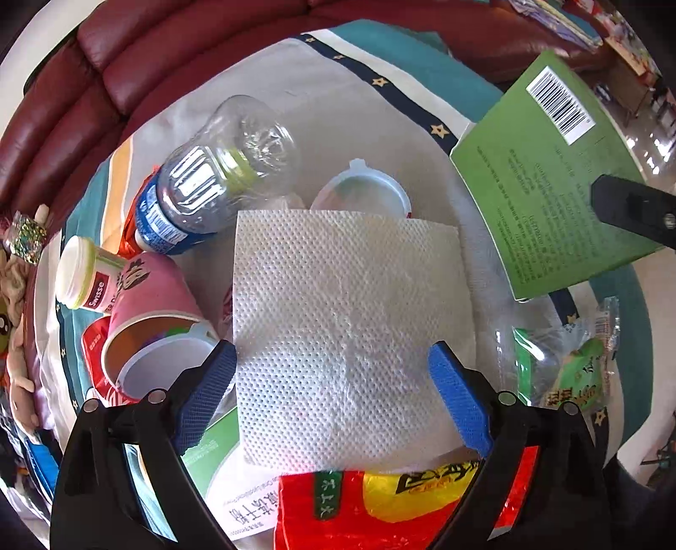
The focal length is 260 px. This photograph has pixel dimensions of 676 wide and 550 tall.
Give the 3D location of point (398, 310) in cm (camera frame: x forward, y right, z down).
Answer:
(12.2, 3.3, 1.7)

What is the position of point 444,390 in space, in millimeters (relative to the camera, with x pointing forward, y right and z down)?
(91, 46, 47)

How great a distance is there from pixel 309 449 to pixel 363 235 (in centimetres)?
10.8

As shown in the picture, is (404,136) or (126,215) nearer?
(404,136)

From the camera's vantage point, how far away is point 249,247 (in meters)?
0.128

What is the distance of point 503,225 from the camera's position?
0.115m

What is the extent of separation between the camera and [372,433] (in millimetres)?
104

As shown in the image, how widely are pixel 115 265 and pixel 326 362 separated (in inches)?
6.68

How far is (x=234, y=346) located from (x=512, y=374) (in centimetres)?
15.5

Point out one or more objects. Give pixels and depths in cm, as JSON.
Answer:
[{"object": "white paper towel", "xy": [347, 322], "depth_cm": 11.7}]

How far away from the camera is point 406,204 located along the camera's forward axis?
147mm

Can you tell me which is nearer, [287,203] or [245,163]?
[245,163]

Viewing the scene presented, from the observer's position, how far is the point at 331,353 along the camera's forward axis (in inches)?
4.43

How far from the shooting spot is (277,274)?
0.123 metres

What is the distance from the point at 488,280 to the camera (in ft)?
0.450

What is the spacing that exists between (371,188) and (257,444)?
155 millimetres

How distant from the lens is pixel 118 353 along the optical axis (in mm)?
91

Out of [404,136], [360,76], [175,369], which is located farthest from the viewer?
[360,76]
